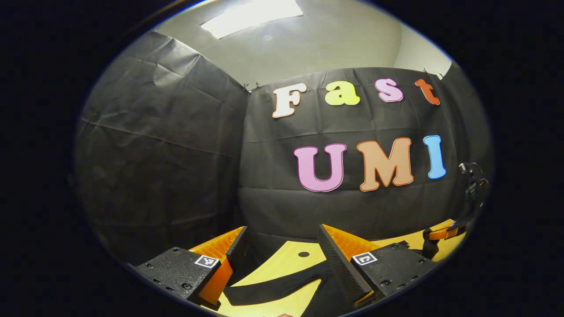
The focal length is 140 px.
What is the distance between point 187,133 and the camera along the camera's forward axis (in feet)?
1.77

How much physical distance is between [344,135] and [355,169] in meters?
0.23

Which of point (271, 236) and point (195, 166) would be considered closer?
point (195, 166)

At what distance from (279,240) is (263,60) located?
2.68m

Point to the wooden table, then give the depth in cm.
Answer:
(282,264), 43.4 cm

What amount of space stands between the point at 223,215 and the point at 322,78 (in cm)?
130.1

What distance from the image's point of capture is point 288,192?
80.9 centimetres

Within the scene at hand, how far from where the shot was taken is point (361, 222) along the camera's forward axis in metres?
0.60

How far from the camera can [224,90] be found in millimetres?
801

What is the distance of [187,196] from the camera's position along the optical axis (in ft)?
1.68

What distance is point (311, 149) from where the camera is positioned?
31.88 inches

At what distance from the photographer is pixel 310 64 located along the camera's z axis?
1740 millimetres

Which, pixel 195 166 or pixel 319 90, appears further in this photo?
pixel 319 90

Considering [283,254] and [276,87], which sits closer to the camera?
[283,254]

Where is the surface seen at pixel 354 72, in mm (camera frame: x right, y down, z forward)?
(553, -759, 760)

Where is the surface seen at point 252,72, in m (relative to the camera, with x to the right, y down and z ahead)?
(-0.491, -1.660, 1.859)

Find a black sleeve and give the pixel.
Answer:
(273, 288)

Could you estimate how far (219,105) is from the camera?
774 mm

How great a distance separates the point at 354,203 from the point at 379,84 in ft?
3.00
